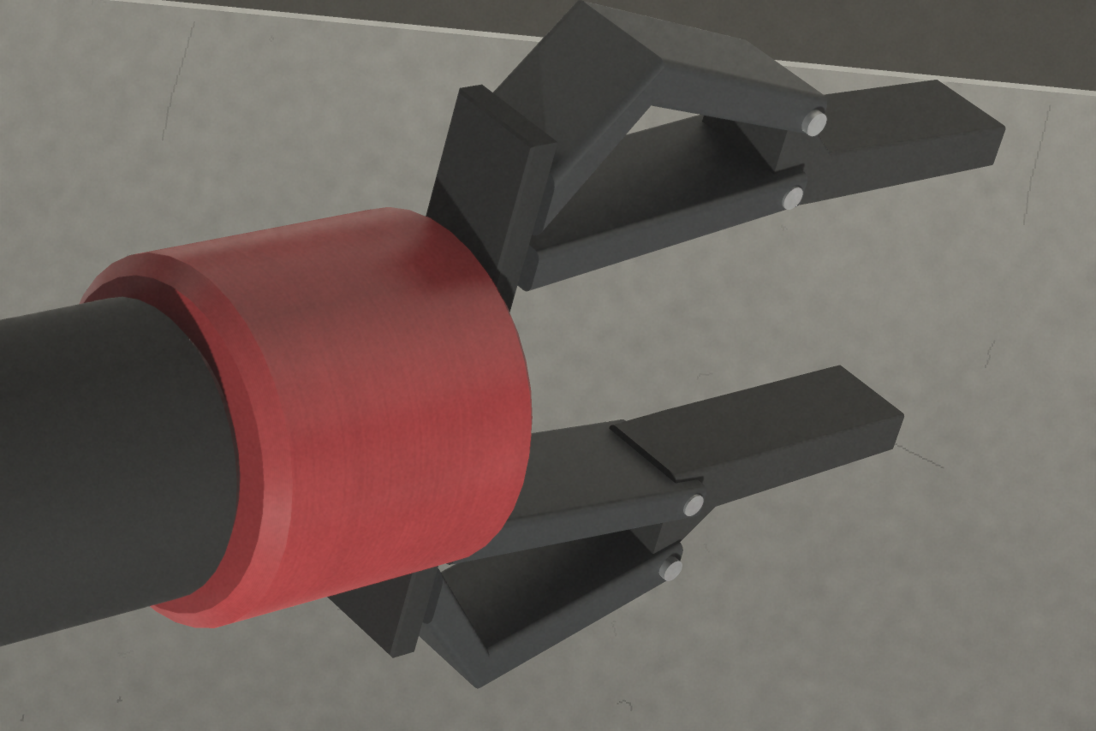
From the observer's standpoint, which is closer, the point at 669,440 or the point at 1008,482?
the point at 669,440

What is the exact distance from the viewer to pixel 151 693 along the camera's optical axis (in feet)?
3.041

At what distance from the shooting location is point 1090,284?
0.949 meters

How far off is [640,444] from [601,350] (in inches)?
10.81

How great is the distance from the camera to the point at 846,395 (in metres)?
0.707

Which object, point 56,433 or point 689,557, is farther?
point 689,557

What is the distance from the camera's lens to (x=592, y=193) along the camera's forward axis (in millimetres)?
615

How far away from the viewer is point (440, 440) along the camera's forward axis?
57.8 cm

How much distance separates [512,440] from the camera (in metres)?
0.589

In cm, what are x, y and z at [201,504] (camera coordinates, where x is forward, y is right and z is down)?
(55.4, -5.4, 2.1)

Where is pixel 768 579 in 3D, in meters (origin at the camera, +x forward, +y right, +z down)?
(0.933, 0.057, 0.056)

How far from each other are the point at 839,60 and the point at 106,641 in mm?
467

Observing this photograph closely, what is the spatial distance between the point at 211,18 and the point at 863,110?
339 mm

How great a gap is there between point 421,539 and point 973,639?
37.0 centimetres

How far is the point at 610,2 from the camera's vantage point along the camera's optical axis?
4.127ft

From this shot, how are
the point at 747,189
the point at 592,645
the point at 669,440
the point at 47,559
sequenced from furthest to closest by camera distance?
the point at 592,645 → the point at 669,440 → the point at 747,189 → the point at 47,559

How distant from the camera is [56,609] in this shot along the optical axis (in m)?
0.545

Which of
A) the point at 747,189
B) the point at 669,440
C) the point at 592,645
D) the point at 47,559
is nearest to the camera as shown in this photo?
the point at 47,559

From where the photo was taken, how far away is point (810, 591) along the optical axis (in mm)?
932

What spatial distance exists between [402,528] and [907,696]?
14.60 inches

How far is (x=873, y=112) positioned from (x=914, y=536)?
0.290m

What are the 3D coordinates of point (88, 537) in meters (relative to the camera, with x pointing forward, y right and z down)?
(0.540, -0.069, 0.026)
